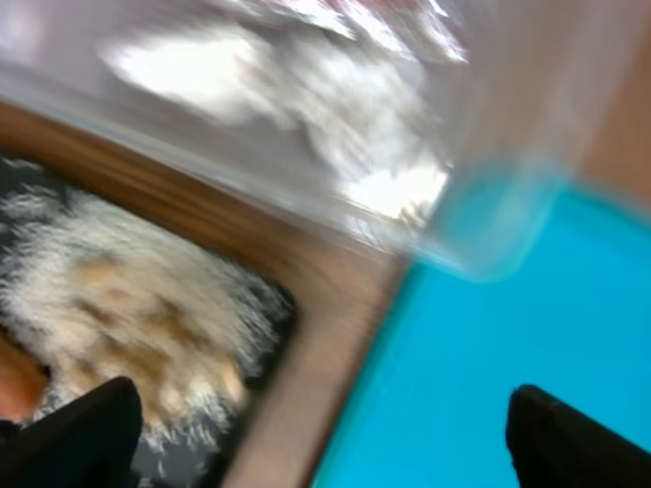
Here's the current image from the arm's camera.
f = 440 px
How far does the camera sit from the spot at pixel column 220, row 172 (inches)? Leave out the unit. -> 10.1
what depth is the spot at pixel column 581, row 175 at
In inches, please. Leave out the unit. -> 11.0
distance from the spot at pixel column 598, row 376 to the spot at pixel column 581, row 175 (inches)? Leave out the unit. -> 5.4
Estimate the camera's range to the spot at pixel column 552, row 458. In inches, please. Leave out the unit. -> 3.1
